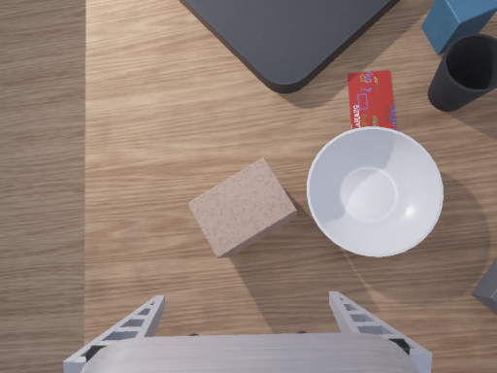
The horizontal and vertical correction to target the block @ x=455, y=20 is 23 centimetres to the right and 19 centimetres up.
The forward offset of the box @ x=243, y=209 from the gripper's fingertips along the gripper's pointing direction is 22 centimetres.
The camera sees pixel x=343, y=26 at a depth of 49 centimetres.
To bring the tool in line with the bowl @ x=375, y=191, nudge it right.
